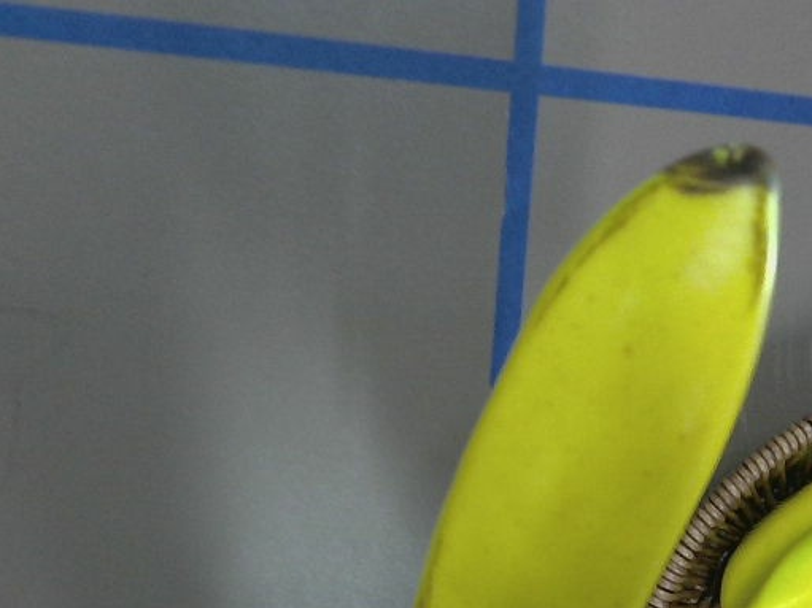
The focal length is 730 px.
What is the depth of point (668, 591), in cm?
24.7
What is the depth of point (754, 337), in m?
0.102
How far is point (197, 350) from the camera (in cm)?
24.5
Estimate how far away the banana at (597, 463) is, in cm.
10.7
